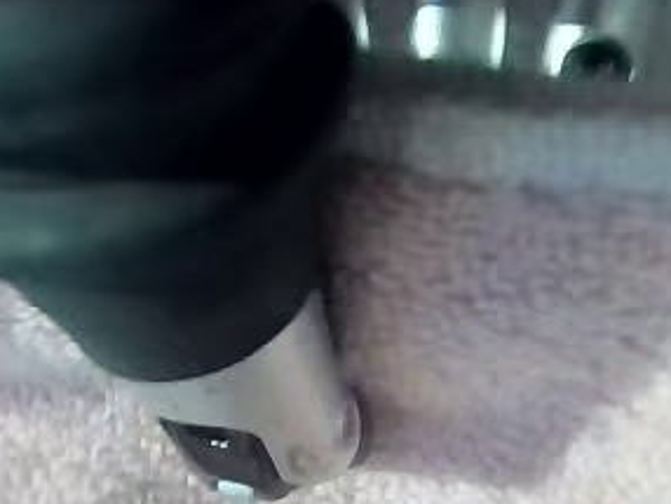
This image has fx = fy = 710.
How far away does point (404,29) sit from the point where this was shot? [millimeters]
I'd say 120mm.
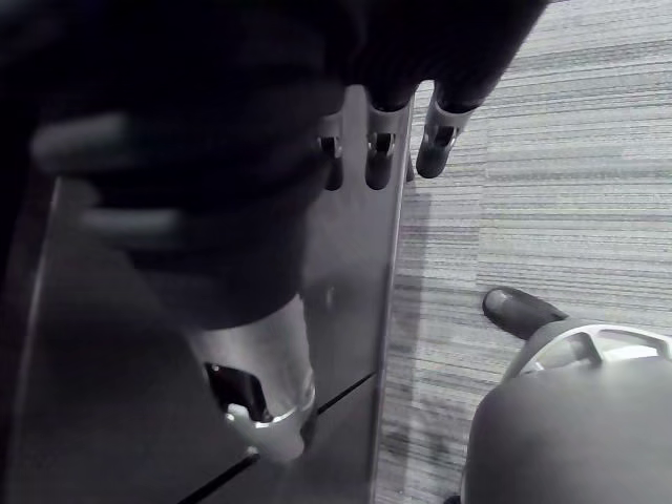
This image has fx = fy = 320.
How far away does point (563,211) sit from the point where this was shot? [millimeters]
I'd say 513mm.
